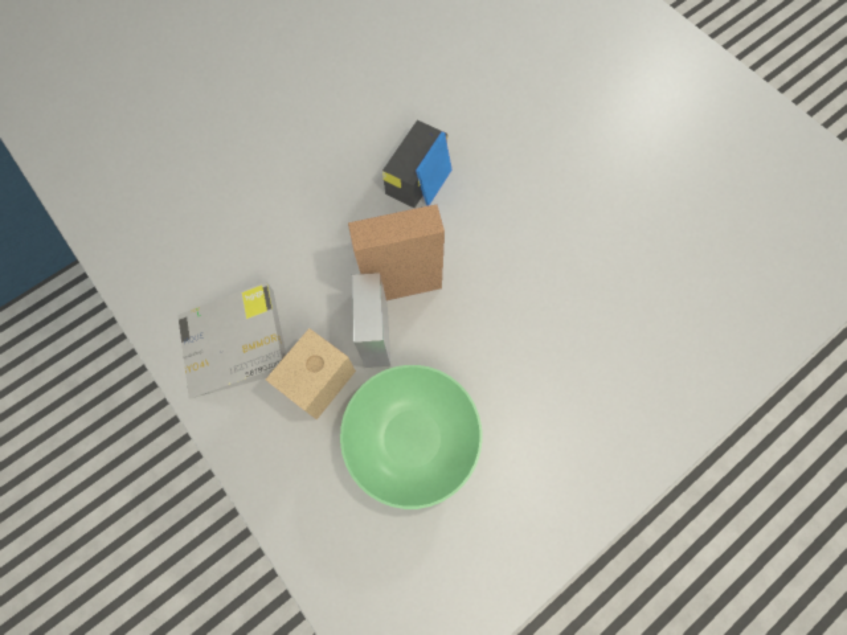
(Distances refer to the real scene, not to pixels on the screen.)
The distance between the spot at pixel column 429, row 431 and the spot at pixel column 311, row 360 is 165 mm.
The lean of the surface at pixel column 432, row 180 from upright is 11°.
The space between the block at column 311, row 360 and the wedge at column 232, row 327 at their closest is 9 mm.
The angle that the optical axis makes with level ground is 71°.
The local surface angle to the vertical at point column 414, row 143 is 90°.
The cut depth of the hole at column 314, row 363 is 7 mm.
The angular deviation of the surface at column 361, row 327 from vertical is 90°.
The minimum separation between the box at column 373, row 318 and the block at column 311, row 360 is 13 mm.
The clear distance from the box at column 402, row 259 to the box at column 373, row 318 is 6 mm.
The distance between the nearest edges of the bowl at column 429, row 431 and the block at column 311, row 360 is 28 mm.
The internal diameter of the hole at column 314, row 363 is 21 mm.
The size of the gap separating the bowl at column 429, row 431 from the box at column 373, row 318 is 15 mm.
